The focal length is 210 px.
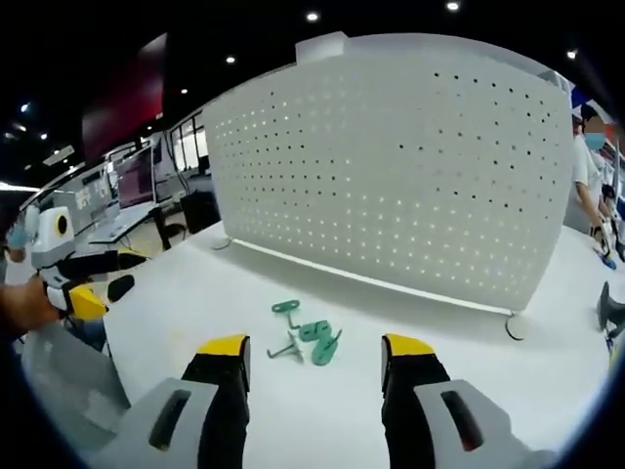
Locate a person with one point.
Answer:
(591, 171)

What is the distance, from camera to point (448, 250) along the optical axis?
0.830 ft

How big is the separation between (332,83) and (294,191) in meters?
0.20

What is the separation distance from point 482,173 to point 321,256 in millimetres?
305

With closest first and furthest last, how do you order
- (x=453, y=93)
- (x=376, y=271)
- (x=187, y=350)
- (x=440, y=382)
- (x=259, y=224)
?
(x=440, y=382) → (x=453, y=93) → (x=187, y=350) → (x=376, y=271) → (x=259, y=224)

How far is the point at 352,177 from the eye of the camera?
286mm

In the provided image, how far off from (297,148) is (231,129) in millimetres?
176

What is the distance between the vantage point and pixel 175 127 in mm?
4526

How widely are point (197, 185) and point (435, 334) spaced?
2.91 metres

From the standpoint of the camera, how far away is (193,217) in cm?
232.2

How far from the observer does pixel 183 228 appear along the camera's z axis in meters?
2.79

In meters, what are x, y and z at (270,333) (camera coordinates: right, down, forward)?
(-0.066, 0.132, 0.271)

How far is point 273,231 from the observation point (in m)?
0.43

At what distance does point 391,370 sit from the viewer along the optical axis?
72 mm

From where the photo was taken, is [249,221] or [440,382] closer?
[440,382]

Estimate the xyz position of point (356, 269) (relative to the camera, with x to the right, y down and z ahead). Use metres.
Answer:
(0.073, 0.048, 0.358)

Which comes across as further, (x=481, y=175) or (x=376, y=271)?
(x=376, y=271)

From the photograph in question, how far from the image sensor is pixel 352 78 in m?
0.21
